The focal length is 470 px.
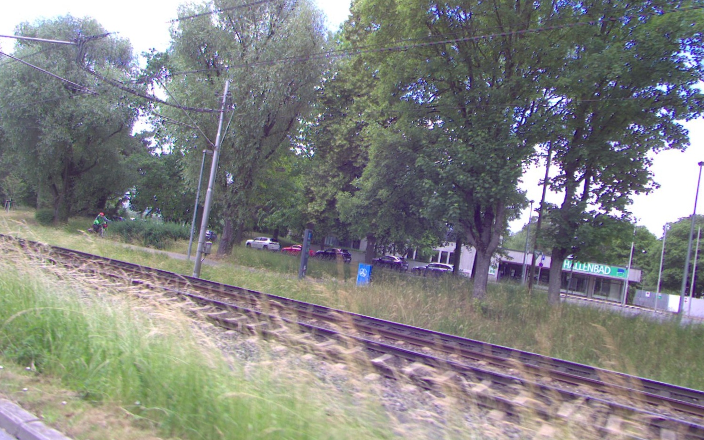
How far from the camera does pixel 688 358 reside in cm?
1258

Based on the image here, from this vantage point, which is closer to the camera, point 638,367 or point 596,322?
point 638,367

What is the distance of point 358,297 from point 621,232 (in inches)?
381

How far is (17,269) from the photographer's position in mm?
4923

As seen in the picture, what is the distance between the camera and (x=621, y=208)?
15.6 m

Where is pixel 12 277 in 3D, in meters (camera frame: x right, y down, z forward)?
(-3.55, 0.59, 5.08)

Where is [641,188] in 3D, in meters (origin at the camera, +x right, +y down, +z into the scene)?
(10.35, -1.09, 16.14)

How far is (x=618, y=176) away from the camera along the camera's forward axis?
1503cm

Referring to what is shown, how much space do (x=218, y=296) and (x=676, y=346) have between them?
13750 millimetres

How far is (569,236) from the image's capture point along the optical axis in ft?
54.8

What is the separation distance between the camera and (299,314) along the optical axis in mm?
12517

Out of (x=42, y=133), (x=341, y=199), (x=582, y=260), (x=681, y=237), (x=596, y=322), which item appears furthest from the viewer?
(x=681, y=237)

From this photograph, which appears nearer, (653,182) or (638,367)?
(638,367)

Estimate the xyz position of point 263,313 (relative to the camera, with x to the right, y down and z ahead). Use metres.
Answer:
(-2.24, 2.29, 11.95)

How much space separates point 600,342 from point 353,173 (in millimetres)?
18670

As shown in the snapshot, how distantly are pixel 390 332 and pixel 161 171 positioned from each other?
107ft

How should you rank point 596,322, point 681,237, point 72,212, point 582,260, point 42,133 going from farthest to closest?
1. point 681,237
2. point 72,212
3. point 42,133
4. point 582,260
5. point 596,322

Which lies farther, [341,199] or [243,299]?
[341,199]

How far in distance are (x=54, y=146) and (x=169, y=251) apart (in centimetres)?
1495

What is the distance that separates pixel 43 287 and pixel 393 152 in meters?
18.5

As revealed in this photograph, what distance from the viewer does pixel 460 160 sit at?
1711 centimetres

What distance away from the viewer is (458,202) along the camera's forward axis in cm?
1681

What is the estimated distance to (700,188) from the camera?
1597 cm
